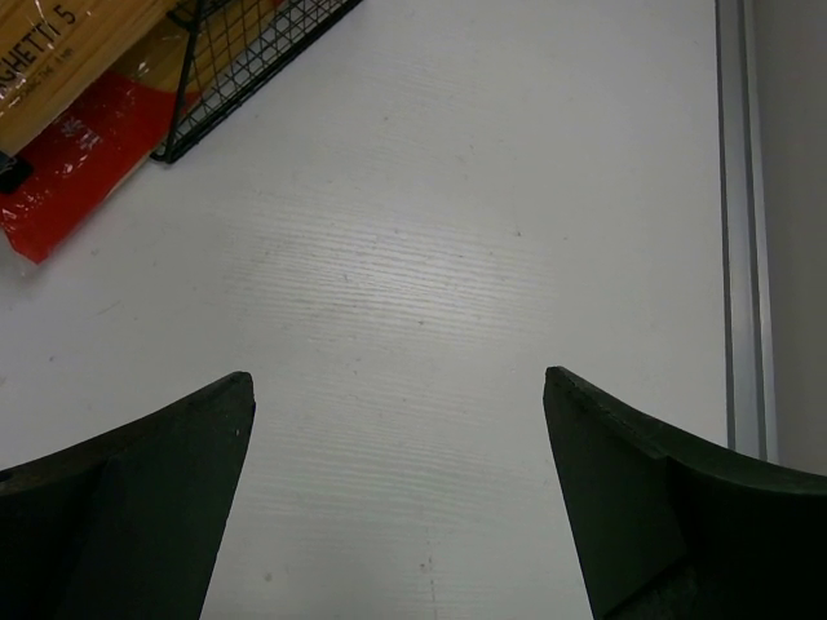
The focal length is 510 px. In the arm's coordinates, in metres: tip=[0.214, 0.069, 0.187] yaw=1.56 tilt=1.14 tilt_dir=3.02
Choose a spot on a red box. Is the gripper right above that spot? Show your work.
Red box: pixel (78, 169)
Going straight down, the gripper lands at: (343, 415)
Gap right in the picture ≈ -0.147 m
Gap up in the picture ≈ 0.124 m
Picture right, in the arm's axes = (cos(yaw), sin(yaw)) = (cos(1.56), sin(1.56)) = (0.011, 1.000)
Picture up, in the arm's axes = (-sin(yaw), cos(yaw)) = (-1.000, 0.011)
Move = gap right · picture right + gap up · picture up = -0.147 · (0.011, 1.000) + 0.124 · (-1.000, 0.011) = (-0.126, -0.146) m
Goal = tip + move = (0.214, 0.069) + (-0.126, -0.146) = (0.088, -0.077) m
Distance to move = √((-0.126)² + (-0.146)²) = 0.193 m
Lined up (within 0.02 m)? 0.193 ≥ 0.02, so no
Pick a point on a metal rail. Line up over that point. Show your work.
Metal rail: pixel (743, 220)
Going straight down, the gripper lands at: (343, 415)
Gap right in the picture ≈ 0.330 m
Gap up in the picture ≈ 0.162 m
Picture right, in the arm's axes = (cos(yaw), sin(yaw)) = (cos(1.56), sin(1.56)) = (0.011, 1.000)
Picture up, in the arm's axes = (-sin(yaw), cos(yaw)) = (-1.000, 0.011)
Move = gap right · picture right + gap up · picture up = 0.330 · (0.011, 1.000) + 0.162 · (-1.000, 0.011) = (-0.158, 0.332) m
Goal = tip + move = (0.214, 0.069) + (-0.158, 0.332) = (0.056, 0.401) m
Distance to move = √((-0.158)² + 0.332²) = 0.368 m
Lined up before the move (within 0.02 m)? 0.368 ≥ 0.02, so no
